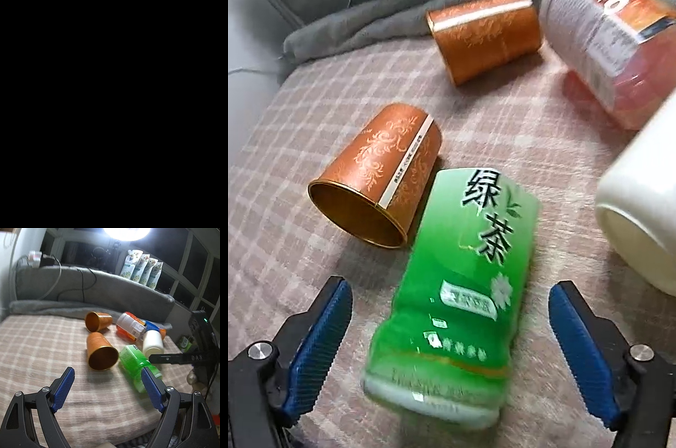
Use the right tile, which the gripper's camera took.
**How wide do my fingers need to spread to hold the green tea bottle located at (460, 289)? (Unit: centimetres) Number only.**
5

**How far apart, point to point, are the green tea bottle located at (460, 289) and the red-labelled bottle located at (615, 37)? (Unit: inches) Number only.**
6

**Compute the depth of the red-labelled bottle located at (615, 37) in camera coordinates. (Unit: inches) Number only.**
6

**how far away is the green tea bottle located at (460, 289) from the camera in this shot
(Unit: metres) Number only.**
0.13

